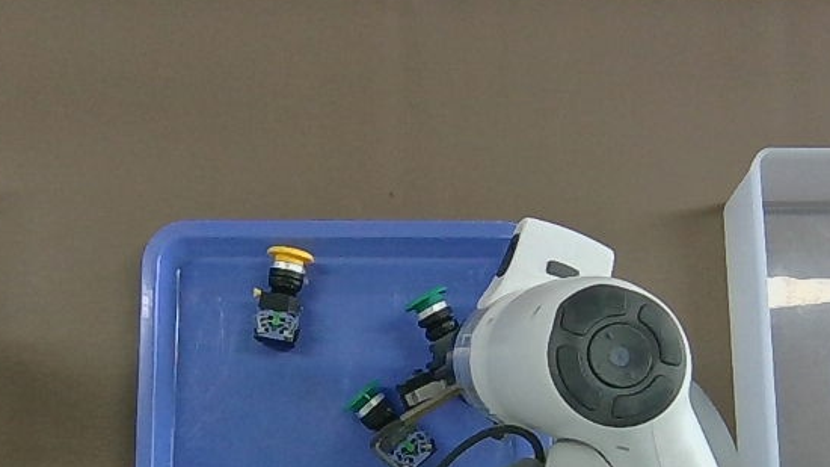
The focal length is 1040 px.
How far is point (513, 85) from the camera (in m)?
0.92
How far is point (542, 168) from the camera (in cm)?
91.0
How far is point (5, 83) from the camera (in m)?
0.91
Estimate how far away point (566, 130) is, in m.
0.92
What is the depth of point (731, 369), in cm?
88.4
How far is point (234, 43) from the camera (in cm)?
92.5
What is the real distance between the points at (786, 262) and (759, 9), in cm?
23.4
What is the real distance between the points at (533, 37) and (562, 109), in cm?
7.1
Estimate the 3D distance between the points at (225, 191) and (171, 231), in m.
0.06
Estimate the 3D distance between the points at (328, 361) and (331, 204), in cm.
13.8
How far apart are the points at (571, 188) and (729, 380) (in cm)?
21.4
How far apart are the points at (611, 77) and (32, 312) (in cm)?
54.8
